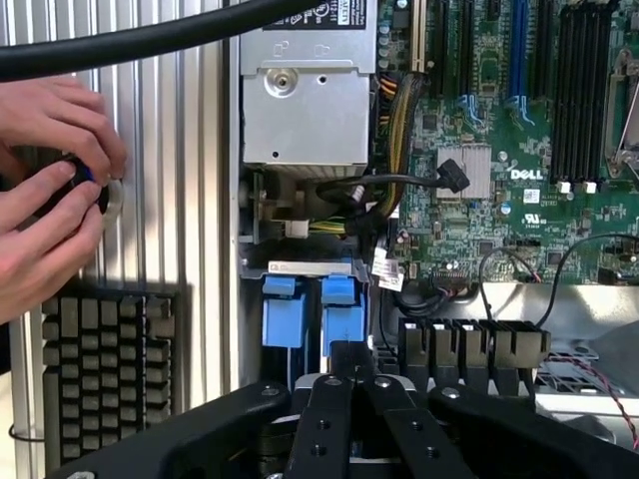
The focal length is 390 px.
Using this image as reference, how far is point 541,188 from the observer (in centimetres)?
33.2

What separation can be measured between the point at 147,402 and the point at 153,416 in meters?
0.01

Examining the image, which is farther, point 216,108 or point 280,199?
point 216,108

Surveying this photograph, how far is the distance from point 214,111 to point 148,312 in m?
0.19

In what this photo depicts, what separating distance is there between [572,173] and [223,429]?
1.143 feet

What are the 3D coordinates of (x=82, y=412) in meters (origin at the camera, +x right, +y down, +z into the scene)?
(-0.221, 0.158, 0.362)

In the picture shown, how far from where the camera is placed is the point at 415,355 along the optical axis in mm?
275

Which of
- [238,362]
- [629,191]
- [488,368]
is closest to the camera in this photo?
[238,362]

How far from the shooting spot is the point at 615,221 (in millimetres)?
331

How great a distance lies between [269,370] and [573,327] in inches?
11.02

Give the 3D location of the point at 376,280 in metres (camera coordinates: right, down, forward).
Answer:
(0.042, 0.027, 0.285)

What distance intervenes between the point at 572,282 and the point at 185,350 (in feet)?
1.17

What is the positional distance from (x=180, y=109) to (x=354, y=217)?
20.7 cm

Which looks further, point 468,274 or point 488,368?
point 468,274

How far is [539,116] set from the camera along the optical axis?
32.7cm

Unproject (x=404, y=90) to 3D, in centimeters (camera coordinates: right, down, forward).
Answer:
(5.5, -9.8, 25.0)

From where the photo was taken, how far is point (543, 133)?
328mm

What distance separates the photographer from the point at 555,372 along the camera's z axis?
304mm

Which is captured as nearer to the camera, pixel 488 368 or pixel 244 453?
pixel 244 453

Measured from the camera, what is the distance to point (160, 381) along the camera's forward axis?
1.135ft

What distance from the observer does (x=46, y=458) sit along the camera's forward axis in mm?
369

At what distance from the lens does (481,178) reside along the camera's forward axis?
1.071 feet

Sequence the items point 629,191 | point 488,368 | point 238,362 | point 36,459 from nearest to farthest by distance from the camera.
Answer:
point 238,362
point 488,368
point 629,191
point 36,459
